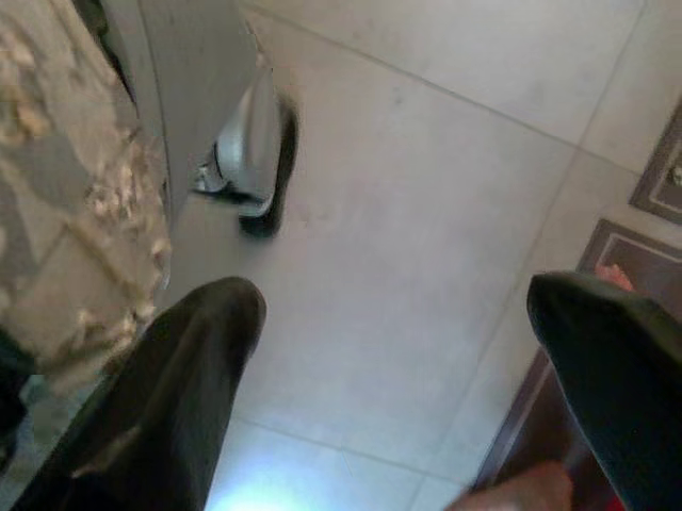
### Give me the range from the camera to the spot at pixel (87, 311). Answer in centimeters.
7.9

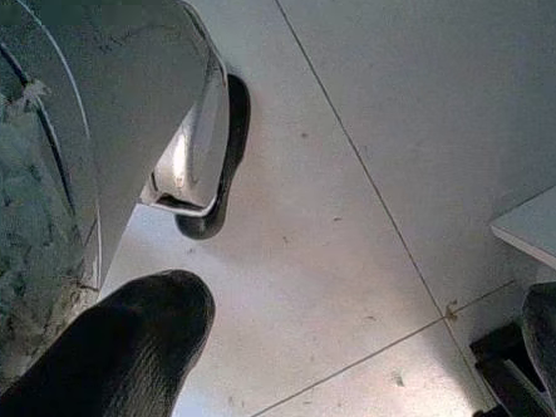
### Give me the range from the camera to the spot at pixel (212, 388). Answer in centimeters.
66.5

